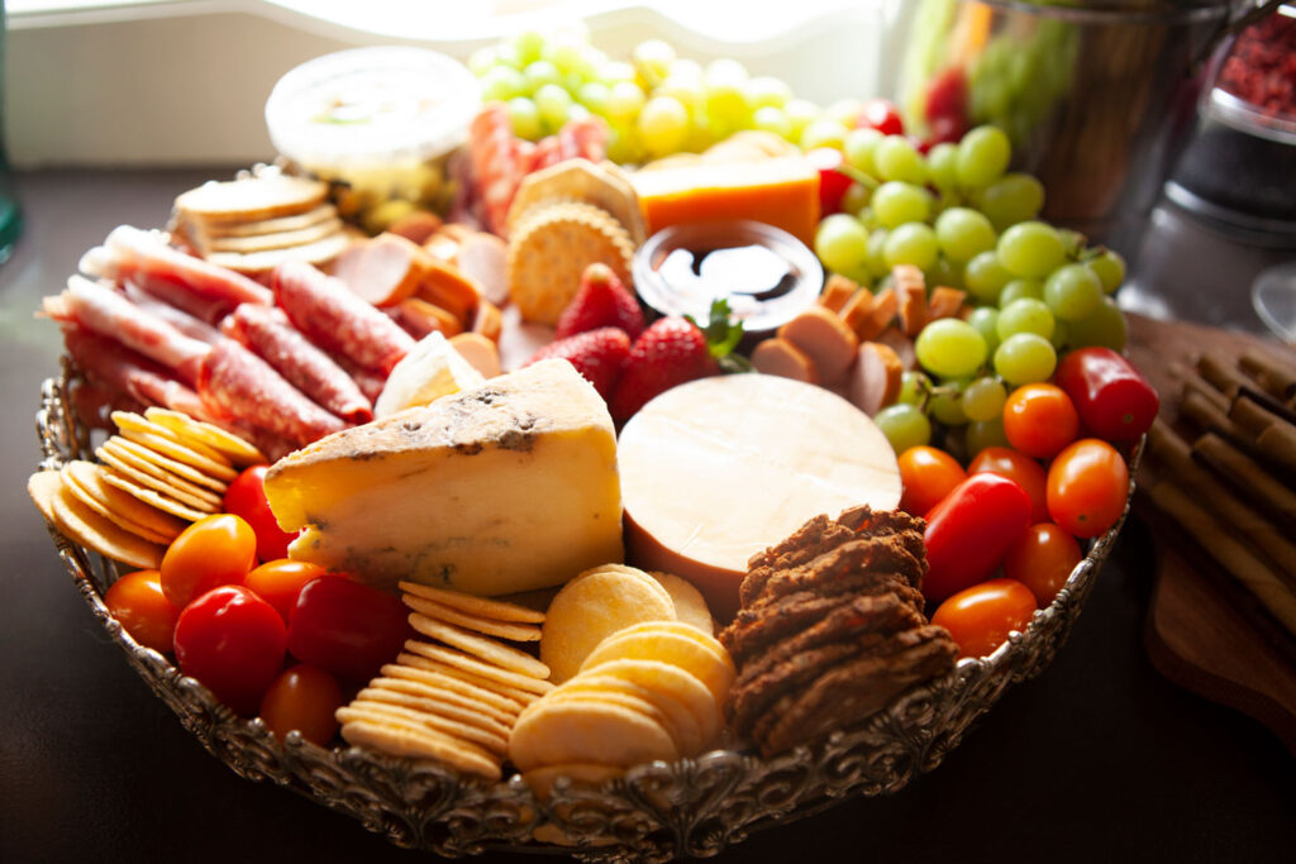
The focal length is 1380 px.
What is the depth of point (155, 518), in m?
0.49
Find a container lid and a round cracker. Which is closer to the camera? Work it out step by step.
Container lid: at (372, 108), depth: about 66.2 cm
Round cracker: at (587, 735), depth: about 40.4 cm
Comparison: 40.4 < 66.2
Closer to the camera: round cracker
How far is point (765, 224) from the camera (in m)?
0.63
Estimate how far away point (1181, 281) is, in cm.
71.7
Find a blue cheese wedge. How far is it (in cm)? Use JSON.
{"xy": [463, 490], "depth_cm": 46.0}
